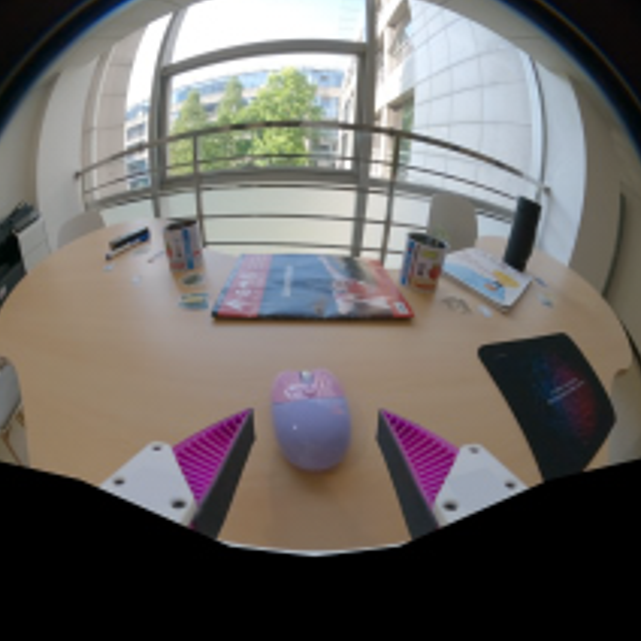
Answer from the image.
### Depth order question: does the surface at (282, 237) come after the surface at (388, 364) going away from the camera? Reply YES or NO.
YES

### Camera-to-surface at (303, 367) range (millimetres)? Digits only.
279

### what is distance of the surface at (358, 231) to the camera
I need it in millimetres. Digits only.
1727

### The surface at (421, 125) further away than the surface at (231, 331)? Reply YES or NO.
YES

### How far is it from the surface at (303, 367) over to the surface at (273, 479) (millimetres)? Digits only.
127

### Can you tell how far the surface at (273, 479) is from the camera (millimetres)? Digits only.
179

